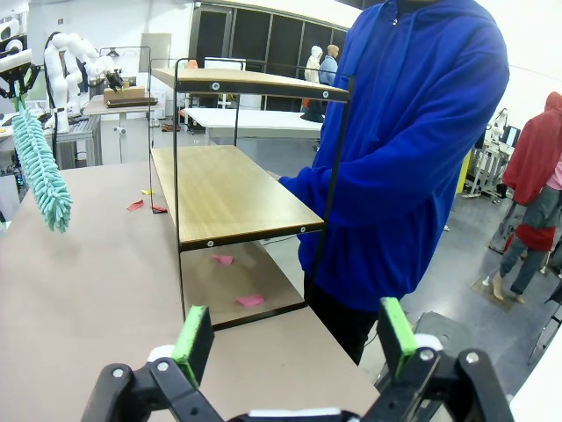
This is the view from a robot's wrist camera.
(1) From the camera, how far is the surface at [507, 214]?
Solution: 2.34 m
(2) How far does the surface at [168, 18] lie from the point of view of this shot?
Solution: 5.06 m
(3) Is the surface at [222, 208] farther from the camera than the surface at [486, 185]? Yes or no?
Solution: No
